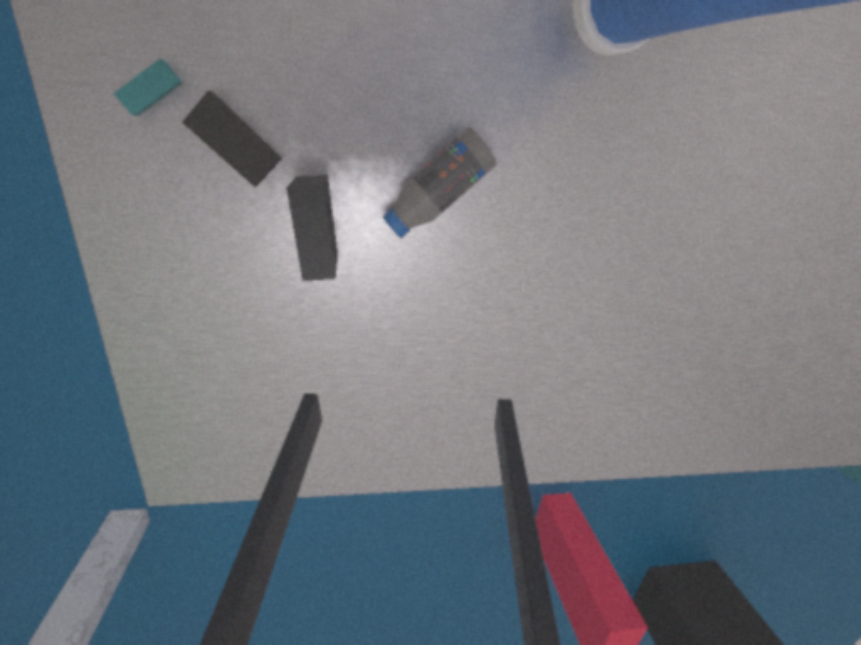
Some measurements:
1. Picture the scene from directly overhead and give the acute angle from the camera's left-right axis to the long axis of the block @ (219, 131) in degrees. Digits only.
48
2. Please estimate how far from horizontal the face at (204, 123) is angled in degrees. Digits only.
0
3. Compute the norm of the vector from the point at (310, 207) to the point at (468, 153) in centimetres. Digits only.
15
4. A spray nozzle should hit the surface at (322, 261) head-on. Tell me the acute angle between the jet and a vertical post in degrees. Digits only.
0
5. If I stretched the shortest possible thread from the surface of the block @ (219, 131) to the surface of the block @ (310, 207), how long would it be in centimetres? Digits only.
2
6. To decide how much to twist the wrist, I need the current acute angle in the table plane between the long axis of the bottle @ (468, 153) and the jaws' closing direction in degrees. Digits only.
41
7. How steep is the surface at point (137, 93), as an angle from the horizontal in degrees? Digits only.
0
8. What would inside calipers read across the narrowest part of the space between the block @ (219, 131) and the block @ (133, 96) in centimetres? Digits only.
2
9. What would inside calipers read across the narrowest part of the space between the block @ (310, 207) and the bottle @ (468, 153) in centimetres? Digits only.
5
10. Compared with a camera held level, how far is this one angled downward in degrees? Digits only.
62
